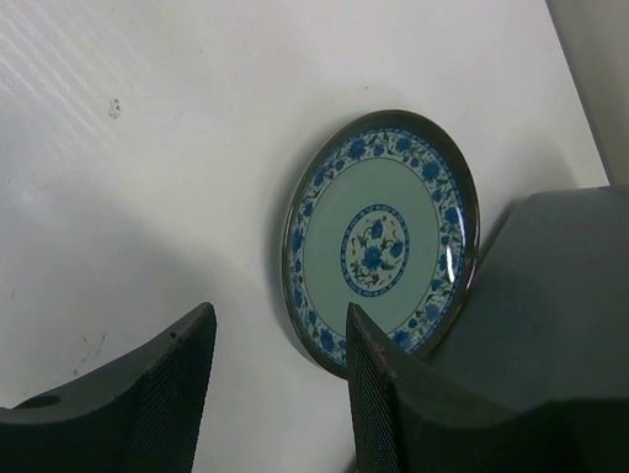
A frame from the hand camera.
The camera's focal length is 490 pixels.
What distance separates the surface at (220, 136) from the camera, in meters? Answer in JSON.
=> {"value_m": 0.22}
what is distance between the surface at (410, 352) and the surface at (220, 136)
[meters] Answer in JSON.
=> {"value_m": 0.17}
For this image, is the camera closer to the surface at (318, 171) or not, when compared with the surface at (410, 352)? Answer in JSON.
=> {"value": true}
